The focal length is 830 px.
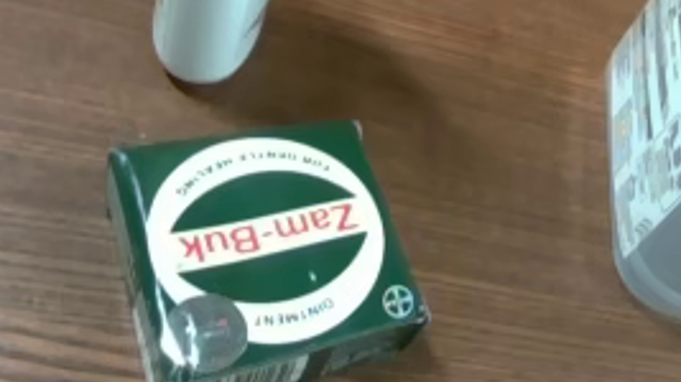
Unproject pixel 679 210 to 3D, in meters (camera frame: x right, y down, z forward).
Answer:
(0.090, 0.005, 0.209)

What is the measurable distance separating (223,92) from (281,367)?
9.6 centimetres

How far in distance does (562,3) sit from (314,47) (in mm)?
110

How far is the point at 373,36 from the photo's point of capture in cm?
28.4

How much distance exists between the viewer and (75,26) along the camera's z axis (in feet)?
0.841

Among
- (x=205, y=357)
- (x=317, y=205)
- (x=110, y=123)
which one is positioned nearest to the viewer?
(x=205, y=357)

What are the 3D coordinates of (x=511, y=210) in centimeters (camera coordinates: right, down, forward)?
(5.4, 0.6, 25.8)

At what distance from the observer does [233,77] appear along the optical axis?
260mm

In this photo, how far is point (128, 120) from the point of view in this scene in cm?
24.3

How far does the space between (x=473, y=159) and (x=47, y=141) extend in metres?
0.124

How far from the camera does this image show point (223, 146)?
21.0 cm

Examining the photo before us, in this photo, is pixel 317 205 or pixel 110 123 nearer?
pixel 317 205

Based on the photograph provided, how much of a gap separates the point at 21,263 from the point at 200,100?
69 millimetres

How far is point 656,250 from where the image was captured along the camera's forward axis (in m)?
0.228

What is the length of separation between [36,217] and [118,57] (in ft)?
0.189

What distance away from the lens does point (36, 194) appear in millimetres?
225

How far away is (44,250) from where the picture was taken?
0.217 meters

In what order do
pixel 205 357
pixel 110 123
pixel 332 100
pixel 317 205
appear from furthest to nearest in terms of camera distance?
pixel 332 100 > pixel 110 123 > pixel 317 205 > pixel 205 357

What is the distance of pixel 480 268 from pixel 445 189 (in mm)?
28

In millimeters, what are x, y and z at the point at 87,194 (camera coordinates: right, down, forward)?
(-64, 1, 228)

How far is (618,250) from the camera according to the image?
0.253 meters

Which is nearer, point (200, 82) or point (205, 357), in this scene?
point (205, 357)

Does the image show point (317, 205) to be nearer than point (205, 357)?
No
